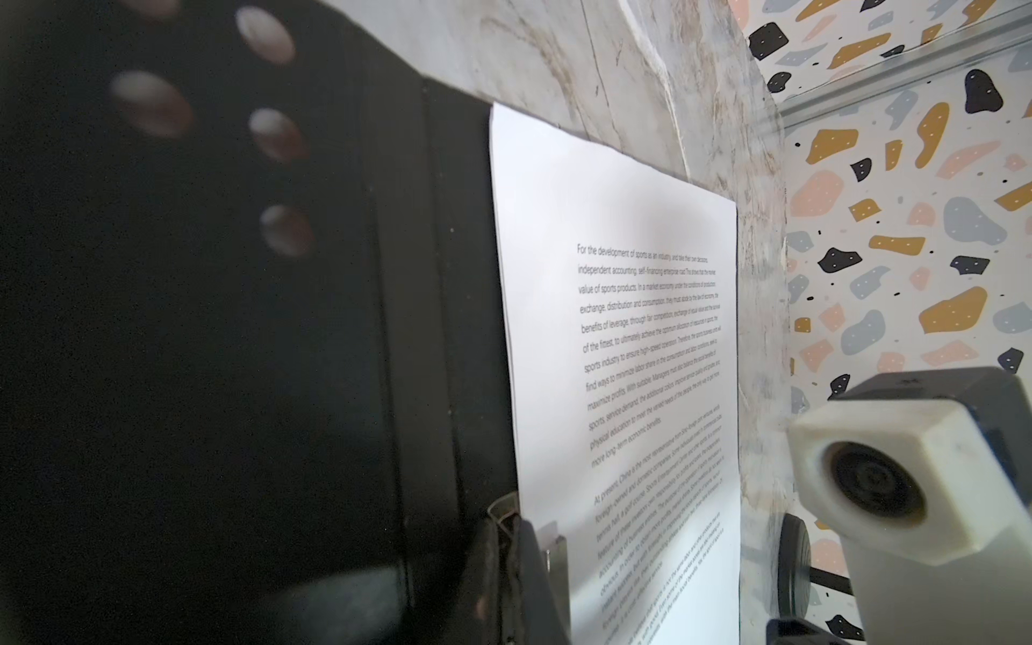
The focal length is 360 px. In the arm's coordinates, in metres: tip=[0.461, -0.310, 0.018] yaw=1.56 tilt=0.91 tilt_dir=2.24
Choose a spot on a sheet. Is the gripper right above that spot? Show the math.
Sheet: at (614, 223)
Where the gripper would land: (493, 542)
Offset right in the image: about 0.064 m
Offset up in the image: about 0.097 m
Image right, in the arm's axes = (cos(yaw), sin(yaw)) = (cos(1.56), sin(1.56)) = (0.011, 1.000)
Image up, in the arm's axes = (-sin(yaw), cos(yaw)) = (-1.000, 0.011)
Move = offset right * image right + offset up * image up = 0.064 * (0.011, 1.000) + 0.097 * (-1.000, 0.011) = (-0.096, 0.065) m
Target = tip + move = (0.461, -0.310) + (-0.096, 0.065) = (0.365, -0.245) m
Length of the move = sqrt((-0.096)^2 + 0.065^2) = 0.116 m
Lined up (within 0.02 m)? 0.116 >= 0.02, so no
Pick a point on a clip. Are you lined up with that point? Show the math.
Clip: at (503, 511)
Where the gripper would land: (493, 542)
Offset right in the image: about 0.004 m
Offset up in the image: about 0.007 m
Image right, in the arm's axes = (cos(yaw), sin(yaw)) = (cos(1.56), sin(1.56)) = (0.011, 1.000)
Image up, in the arm's axes = (-sin(yaw), cos(yaw)) = (-1.000, 0.011)
Move = offset right * image right + offset up * image up = 0.004 * (0.011, 1.000) + 0.007 * (-1.000, 0.011) = (-0.007, 0.004) m
Target = tip + move = (0.461, -0.310) + (-0.007, 0.004) = (0.454, -0.306) m
Length of the move = sqrt((-0.007)^2 + 0.004^2) = 0.008 m
Lined up (within 0.02 m)? 0.008 < 0.02, so yes
